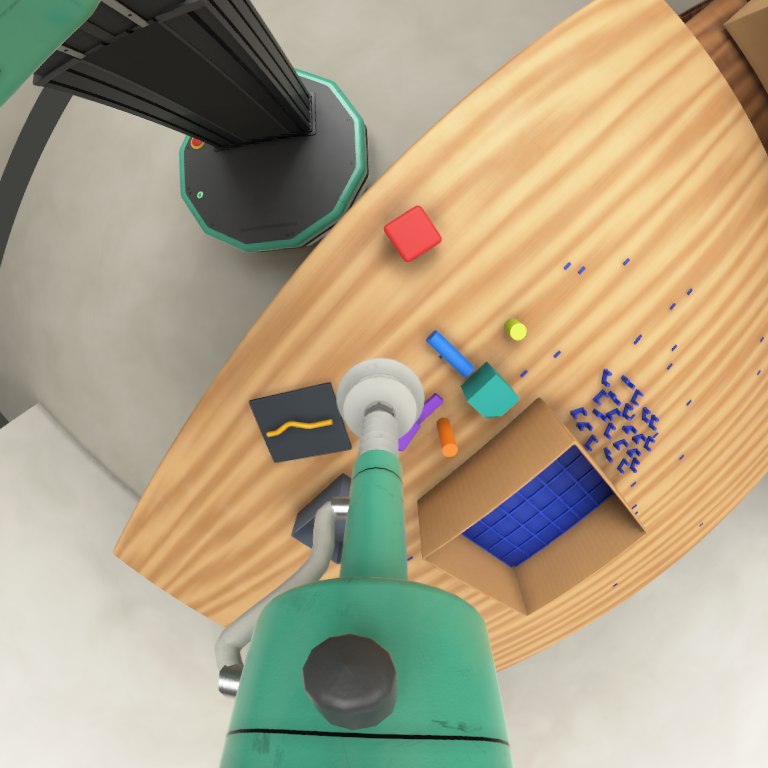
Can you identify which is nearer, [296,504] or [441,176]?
[441,176]

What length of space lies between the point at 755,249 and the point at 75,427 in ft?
8.550

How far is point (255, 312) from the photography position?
4.139 feet

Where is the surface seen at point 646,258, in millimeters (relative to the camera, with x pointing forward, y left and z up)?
(468, -416, 199)

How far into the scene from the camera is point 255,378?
558mm

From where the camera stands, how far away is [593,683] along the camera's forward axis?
108.9cm

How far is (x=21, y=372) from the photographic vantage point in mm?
1367

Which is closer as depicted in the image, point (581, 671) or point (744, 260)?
point (744, 260)

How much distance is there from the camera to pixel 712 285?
474mm

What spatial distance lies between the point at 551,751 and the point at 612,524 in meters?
1.418

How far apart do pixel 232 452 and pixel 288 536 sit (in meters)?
0.212

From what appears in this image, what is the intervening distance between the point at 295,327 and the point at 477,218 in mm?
299

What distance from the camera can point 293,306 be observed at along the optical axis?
20.25 inches

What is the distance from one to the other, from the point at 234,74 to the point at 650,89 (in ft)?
2.194

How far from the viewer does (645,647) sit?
103.3cm

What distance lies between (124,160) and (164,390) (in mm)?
967

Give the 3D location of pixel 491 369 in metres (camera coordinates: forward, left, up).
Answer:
(0.511, -0.151, 0.020)

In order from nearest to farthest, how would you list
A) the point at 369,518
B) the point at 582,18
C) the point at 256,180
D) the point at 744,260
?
1. the point at 369,518
2. the point at 582,18
3. the point at 744,260
4. the point at 256,180

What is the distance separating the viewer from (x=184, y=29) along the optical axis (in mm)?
258

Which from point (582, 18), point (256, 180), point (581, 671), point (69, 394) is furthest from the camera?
point (69, 394)

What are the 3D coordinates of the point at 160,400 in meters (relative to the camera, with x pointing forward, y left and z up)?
(1.405, 0.956, -0.071)

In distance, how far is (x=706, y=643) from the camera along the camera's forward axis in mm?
818

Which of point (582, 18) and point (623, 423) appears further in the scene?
point (623, 423)
